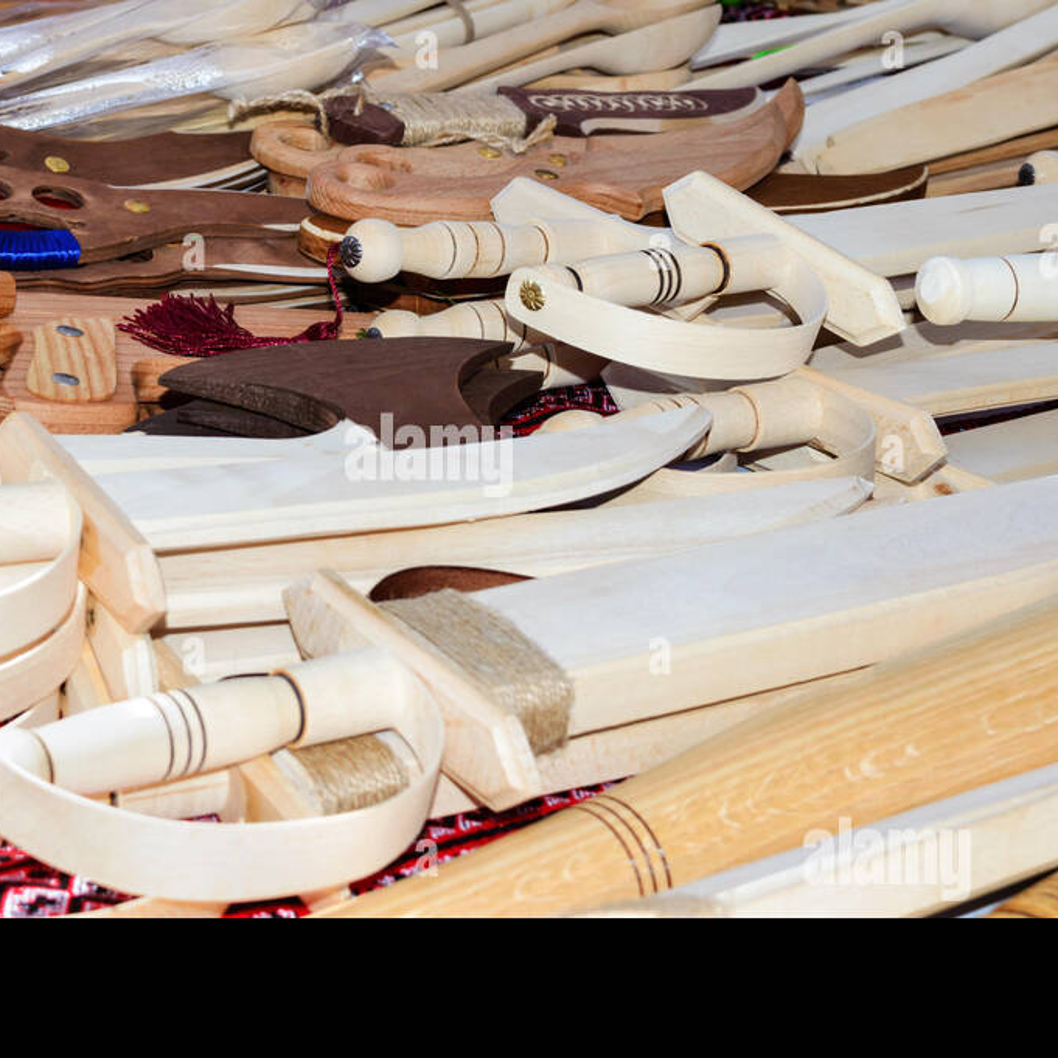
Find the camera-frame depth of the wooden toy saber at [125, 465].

102.4 cm

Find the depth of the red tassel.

127.3 cm

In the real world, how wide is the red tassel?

2.8 cm

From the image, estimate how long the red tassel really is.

11.3 cm

